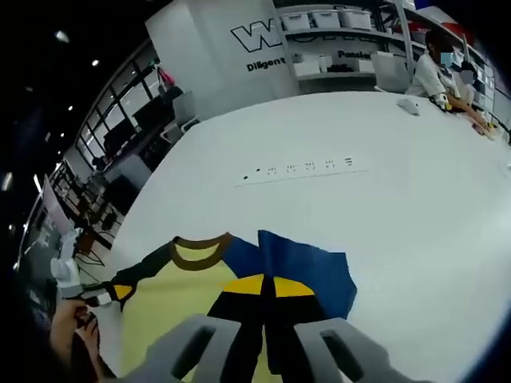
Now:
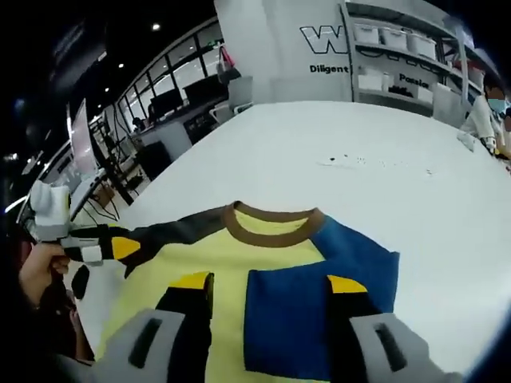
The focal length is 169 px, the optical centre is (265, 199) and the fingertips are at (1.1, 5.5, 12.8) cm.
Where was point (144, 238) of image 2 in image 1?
[127, 279]
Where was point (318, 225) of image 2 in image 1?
[226, 246]
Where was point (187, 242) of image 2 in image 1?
[151, 275]
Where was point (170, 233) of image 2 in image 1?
[140, 272]
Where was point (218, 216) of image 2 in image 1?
[166, 251]
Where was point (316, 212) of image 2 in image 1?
[226, 236]
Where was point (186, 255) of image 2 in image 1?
[153, 285]
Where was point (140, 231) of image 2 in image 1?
[122, 274]
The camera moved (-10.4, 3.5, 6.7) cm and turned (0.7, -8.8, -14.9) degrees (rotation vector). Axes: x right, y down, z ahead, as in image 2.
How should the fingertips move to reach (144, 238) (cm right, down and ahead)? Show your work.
Same point in image 1: (127, 279)
Lens distortion: too large to triangulate
Estimated depth ≈ 21.0 cm
Right of the camera ≈ -19.0 cm
Down from the camera ≈ 6.0 cm
From the fingertips = (right, down, depth) - fingertips = (-19.0, 6.0, 21.0) - (1.1, 5.5, 12.8) = (-20.1, 0.5, 8.2) cm
Between the fingers? no
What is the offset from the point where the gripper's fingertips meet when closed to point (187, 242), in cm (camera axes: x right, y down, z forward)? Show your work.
Same point in image 1: (151, 275)
Lens distortion: too large to triangulate
Estimated depth ≈ 22.1 cm
Right of the camera ≈ -11.3 cm
Down from the camera ≈ 6.1 cm
From the fingertips = (right, down, depth) - fingertips = (-11.3, 6.1, 22.1) - (1.1, 5.5, 12.8) = (-12.4, 0.6, 9.3) cm
Between the fingers? no
